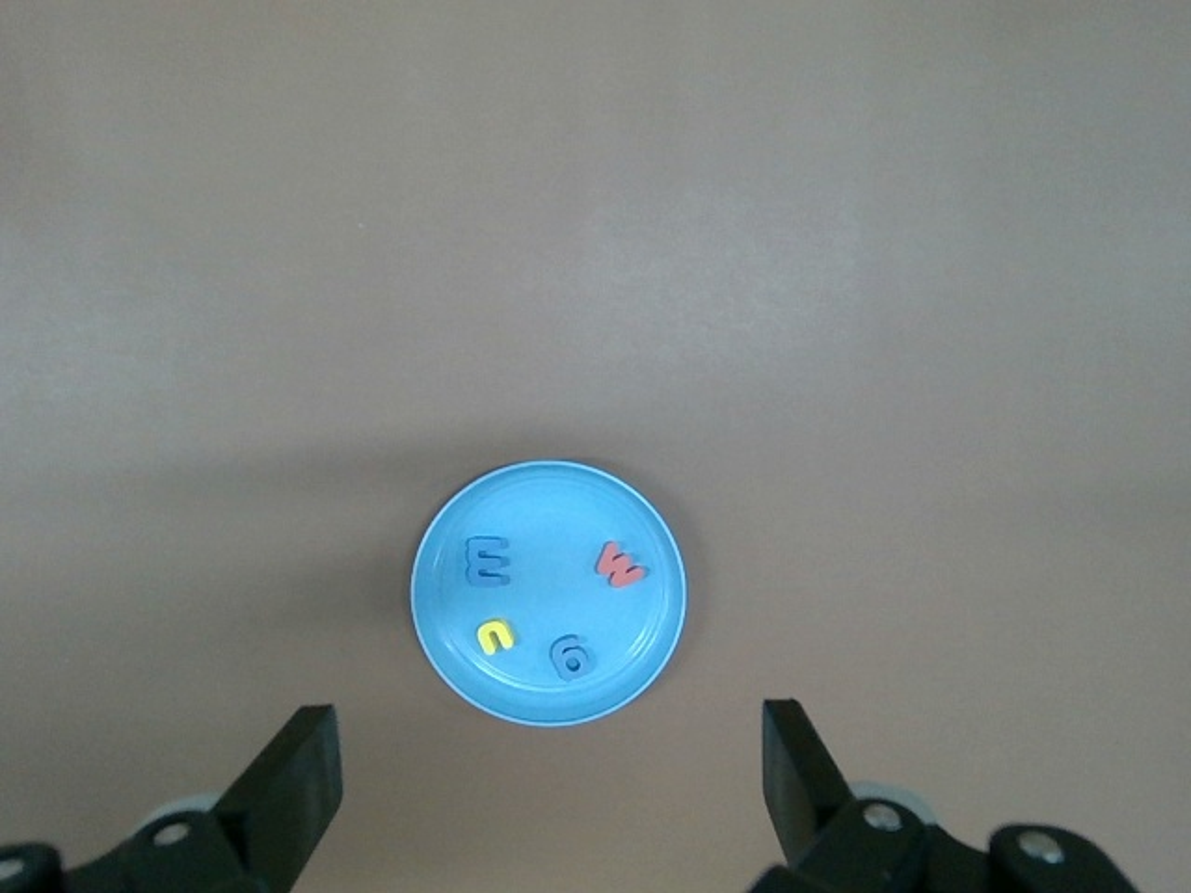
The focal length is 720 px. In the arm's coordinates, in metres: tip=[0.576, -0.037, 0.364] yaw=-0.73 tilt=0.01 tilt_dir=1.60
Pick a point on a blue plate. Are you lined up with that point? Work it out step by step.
Blue plate: at (548, 590)
Going straight down, the gripper lands at: (582, 478)
Error right in the picture ≈ -0.027 m
Error up in the picture ≈ -0.086 m
Picture right, in the arm's axes = (cos(yaw), sin(yaw)) = (cos(-0.73), sin(-0.73)) = (0.745, -0.667)
Picture up, in the arm's axes = (-sin(yaw), cos(yaw)) = (0.667, 0.745)
Move = error right × picture right + error up × picture up = -0.027 × (0.745, -0.667) + (-0.086) × (0.667, 0.745) = (-0.077, -0.046) m
Goal = tip + move = (0.576, -0.037) + (-0.077, -0.046) = (0.499, -0.083) m
Length of the move = √((-0.077)² + (-0.046)²) = 0.090 m
Lined up (within 0.02 m)? 0.090 ≥ 0.02, so no
